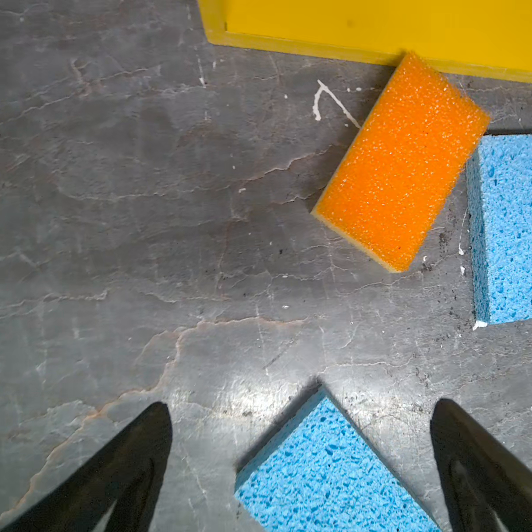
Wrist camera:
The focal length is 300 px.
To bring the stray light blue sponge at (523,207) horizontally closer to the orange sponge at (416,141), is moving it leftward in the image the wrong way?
no
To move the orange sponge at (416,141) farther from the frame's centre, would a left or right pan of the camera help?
left
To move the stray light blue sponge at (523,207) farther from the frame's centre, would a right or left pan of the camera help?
left
